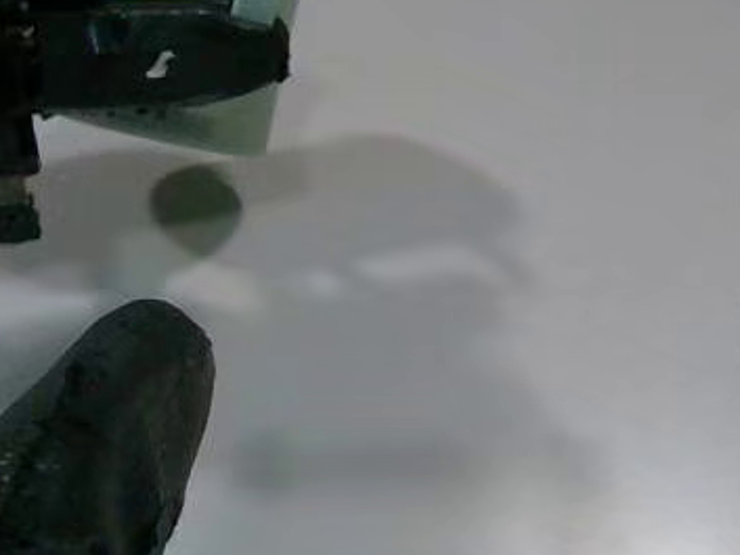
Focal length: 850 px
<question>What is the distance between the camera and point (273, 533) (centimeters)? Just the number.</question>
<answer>21</answer>
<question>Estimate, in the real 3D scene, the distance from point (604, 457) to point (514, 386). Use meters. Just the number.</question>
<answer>0.03</answer>
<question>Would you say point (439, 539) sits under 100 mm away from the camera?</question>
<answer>no</answer>
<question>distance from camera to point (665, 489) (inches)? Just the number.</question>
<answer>9</answer>
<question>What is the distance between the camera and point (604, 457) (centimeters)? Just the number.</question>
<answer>23</answer>
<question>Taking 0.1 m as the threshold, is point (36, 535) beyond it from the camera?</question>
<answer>no</answer>
